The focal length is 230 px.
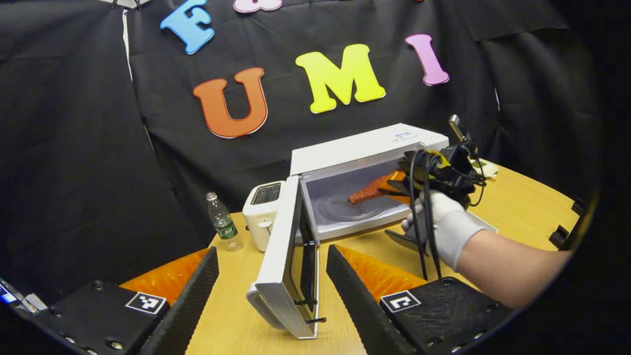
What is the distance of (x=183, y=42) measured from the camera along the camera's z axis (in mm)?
657

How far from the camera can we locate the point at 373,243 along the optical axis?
0.53 m

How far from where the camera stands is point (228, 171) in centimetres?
86.0

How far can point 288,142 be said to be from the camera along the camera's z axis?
34.54 inches

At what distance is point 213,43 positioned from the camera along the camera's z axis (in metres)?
0.69

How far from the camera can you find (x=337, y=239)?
57.5 cm

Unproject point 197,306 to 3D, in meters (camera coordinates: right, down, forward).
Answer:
(-0.056, 0.081, 0.088)

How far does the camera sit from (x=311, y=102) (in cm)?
84.7

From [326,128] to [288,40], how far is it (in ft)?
1.47

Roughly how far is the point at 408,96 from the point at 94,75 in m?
1.31

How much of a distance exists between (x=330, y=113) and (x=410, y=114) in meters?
0.37

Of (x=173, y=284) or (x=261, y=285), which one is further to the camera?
(x=261, y=285)

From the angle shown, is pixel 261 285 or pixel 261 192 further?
pixel 261 192

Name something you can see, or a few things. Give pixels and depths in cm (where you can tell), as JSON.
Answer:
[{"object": "white toaster", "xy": [262, 210], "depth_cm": 53.1}, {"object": "clear plastic bottle", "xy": [223, 222]}, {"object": "yellow wooden worktop", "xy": [251, 330]}, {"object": "white box-shaped microwave oven", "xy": [367, 151], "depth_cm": 53.0}]

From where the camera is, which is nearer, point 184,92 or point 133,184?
point 133,184

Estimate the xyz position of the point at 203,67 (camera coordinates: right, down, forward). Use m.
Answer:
(-0.441, -0.502, 0.721)

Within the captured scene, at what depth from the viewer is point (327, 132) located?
0.90 m

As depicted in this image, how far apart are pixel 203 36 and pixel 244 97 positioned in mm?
379
